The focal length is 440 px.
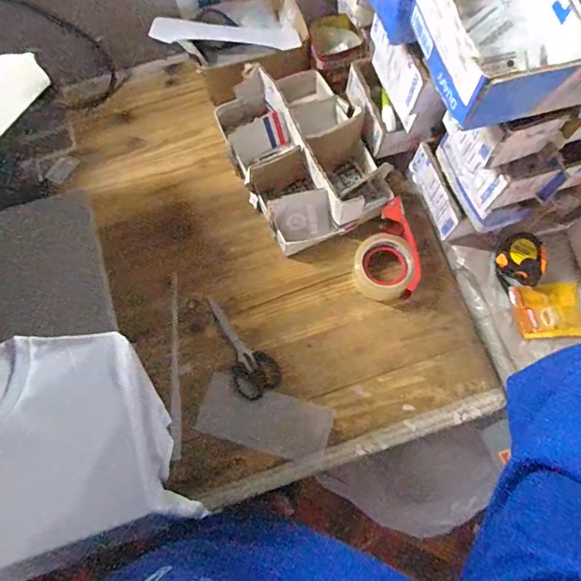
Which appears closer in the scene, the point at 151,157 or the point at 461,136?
the point at 461,136

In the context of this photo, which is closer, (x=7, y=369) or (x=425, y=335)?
(x=7, y=369)

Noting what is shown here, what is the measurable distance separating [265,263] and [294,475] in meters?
0.342

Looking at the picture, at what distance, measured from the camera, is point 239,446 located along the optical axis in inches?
27.28

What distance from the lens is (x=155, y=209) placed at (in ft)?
2.706

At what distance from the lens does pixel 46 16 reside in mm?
783

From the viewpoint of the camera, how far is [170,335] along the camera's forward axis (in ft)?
2.424

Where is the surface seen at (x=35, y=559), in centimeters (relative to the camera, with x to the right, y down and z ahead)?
(-29.6, 31.3, 53.7)

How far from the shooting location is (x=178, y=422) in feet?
2.293

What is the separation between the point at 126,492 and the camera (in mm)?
569

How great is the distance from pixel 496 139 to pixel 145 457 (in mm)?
572

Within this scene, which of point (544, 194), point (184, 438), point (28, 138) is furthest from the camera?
point (28, 138)

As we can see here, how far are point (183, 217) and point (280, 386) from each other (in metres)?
0.356

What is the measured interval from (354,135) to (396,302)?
0.982ft

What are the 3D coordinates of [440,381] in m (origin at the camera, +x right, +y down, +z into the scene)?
(0.237, 0.144, 0.696)

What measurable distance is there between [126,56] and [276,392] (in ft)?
2.362

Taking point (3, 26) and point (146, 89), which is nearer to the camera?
point (3, 26)

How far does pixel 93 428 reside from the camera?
1.933 feet

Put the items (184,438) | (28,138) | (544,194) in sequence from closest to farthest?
(544,194)
(184,438)
(28,138)

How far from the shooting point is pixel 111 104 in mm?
901

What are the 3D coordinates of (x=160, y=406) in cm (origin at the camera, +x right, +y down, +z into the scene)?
(-20.2, 18.0, 70.4)

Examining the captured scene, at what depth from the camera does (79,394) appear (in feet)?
1.936

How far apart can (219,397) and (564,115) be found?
1.933 ft
